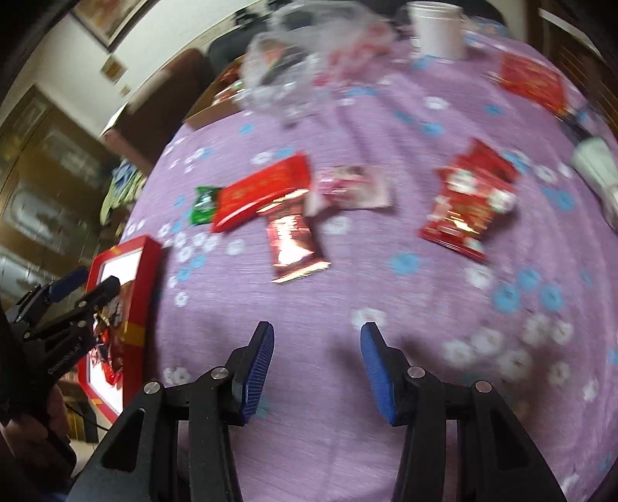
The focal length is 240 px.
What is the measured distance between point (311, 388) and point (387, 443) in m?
0.069

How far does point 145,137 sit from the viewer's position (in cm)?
95.6

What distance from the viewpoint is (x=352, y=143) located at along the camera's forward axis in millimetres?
219

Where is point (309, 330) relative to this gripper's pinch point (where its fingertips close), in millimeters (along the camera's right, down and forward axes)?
(-5, 11, 42)

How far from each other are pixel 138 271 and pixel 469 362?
339 millimetres

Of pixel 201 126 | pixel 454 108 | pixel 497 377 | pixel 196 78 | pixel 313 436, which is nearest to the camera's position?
pixel 497 377

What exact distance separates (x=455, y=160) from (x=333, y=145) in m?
0.129

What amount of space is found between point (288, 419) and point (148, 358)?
0.653ft

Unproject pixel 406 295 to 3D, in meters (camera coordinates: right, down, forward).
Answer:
(0.063, 0.021, 0.155)

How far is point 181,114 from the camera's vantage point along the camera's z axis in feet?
3.701

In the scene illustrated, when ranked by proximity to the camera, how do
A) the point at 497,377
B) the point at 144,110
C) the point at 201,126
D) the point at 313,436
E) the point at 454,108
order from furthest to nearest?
the point at 144,110
the point at 201,126
the point at 454,108
the point at 313,436
the point at 497,377

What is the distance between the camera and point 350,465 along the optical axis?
0.122 meters

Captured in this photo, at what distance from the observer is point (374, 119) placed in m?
0.219

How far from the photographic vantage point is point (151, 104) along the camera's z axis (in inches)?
35.61

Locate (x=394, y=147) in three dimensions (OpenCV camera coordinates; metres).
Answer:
(0.075, -0.113, 0.197)

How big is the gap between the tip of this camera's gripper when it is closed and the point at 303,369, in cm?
5.2

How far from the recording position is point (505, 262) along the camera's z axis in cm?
13.2

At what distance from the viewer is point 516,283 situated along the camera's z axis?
124 millimetres

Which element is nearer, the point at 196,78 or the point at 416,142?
the point at 416,142

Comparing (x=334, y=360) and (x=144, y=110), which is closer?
(x=334, y=360)

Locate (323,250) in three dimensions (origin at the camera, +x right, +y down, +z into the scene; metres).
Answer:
(0.006, -0.013, 0.190)

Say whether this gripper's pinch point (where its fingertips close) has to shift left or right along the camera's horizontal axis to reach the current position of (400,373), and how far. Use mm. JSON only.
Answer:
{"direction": "right", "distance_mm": 30}

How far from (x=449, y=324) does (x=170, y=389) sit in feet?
0.519

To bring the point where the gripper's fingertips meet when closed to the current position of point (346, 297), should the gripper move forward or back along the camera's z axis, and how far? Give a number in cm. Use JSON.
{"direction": "forward", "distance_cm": 4.1}

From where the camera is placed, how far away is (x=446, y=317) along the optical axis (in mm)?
139

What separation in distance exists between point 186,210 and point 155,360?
20.2 cm
